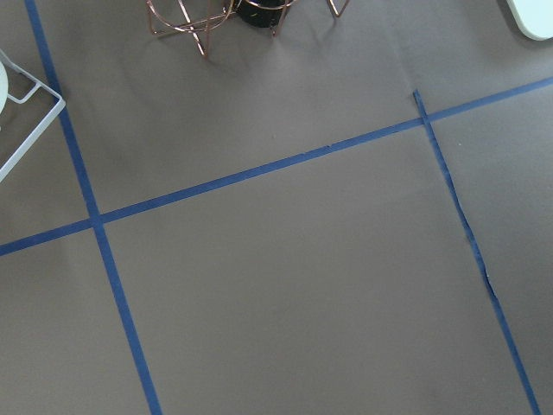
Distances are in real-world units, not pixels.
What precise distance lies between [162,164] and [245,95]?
125 mm

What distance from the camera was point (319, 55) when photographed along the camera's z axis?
0.49 metres

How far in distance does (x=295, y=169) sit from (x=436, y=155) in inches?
7.25

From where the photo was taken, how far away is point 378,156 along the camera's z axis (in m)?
0.49

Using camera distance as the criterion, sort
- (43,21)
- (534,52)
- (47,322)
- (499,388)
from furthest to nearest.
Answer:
(534,52) → (499,388) → (43,21) → (47,322)

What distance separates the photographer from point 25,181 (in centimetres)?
40.3

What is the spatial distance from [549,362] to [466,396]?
125 mm

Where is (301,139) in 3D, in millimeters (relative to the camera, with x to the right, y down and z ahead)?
(29, -82, 470)

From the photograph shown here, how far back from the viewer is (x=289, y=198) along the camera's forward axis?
45.6 centimetres

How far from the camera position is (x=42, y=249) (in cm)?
39.7

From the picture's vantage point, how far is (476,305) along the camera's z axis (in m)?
0.48

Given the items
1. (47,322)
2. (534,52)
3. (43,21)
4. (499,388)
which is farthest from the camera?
(534,52)

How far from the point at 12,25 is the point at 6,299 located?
0.932 feet

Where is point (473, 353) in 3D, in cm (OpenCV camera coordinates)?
(23.3, 17.0, 47.5)

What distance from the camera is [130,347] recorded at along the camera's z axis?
0.40 meters

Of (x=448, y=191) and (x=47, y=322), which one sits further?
(x=448, y=191)

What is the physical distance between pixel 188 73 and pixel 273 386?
35.4 cm

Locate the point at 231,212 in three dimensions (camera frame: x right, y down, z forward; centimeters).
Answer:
(-5.0, 0.3, 44.0)

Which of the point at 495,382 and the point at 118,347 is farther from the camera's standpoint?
the point at 495,382

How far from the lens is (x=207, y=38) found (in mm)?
457

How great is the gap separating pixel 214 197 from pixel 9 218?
0.20 meters

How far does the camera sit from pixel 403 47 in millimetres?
516
